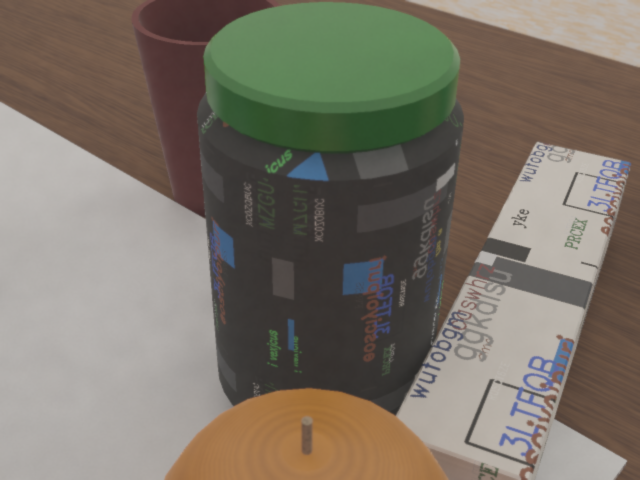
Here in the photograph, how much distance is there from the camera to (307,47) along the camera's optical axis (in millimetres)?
239

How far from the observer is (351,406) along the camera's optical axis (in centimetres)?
21.1

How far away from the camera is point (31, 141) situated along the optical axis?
45.2cm

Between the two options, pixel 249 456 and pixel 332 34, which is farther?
pixel 332 34

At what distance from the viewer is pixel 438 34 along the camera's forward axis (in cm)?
24.8

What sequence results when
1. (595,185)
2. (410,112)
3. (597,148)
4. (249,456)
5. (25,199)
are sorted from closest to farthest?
(249,456), (410,112), (595,185), (25,199), (597,148)

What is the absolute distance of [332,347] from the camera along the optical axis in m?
0.255

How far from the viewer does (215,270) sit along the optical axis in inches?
10.46

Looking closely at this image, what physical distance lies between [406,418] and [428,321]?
3.5 cm

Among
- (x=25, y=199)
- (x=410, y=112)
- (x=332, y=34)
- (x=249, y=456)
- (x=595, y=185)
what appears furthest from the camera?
(x=25, y=199)

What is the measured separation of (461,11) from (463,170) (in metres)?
2.771

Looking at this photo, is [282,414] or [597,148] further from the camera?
[597,148]

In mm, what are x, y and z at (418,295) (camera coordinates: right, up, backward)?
(30, -17, -258)

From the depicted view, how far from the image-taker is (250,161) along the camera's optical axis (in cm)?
22.5

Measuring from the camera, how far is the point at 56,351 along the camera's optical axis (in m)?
0.323

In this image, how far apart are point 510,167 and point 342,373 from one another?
218 millimetres

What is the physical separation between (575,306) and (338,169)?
120 millimetres

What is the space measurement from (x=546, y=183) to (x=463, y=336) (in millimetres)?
107

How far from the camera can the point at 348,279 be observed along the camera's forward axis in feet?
0.787

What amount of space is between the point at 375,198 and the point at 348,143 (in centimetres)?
1.8

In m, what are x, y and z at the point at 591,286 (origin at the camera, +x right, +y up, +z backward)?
(0.098, -0.017, -0.304)

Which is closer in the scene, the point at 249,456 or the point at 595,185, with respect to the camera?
the point at 249,456

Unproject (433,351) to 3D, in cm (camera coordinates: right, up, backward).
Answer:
(3.7, -3.6, -27.5)
